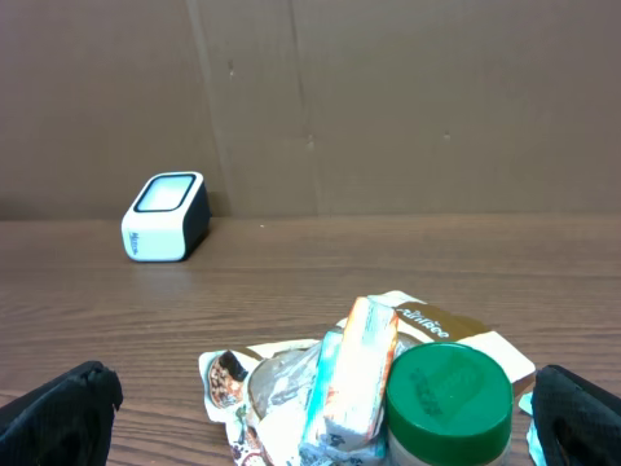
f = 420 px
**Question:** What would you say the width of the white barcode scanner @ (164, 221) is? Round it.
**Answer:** 11 cm

